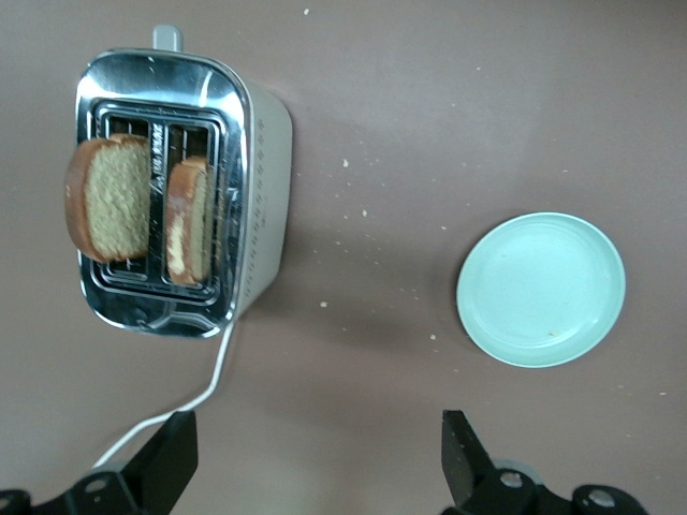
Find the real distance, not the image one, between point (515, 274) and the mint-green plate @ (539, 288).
3.5 cm
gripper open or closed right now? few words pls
It's open
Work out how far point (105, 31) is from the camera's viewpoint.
49.5 cm
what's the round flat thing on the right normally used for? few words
Serving or holding food
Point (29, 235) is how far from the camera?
56.6 cm
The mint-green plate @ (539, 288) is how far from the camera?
52.0 cm
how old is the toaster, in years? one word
Unknown
